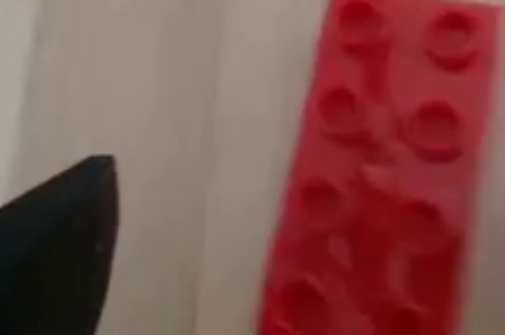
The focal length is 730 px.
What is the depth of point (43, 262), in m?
0.079
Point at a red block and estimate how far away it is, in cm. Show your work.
Pixel: (389, 186)
Opposite edges: (291, 168), (470, 198)
Apparent size = sqrt((470 - 291)^2 + (198 - 168)^2) = 181 px
Real size: about 2.8 cm
Distance from the camera = focal length * real size / apparent size = 730 * 2.8 / 181 = 11.3 cm
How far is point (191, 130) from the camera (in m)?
0.146
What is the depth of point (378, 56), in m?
0.122
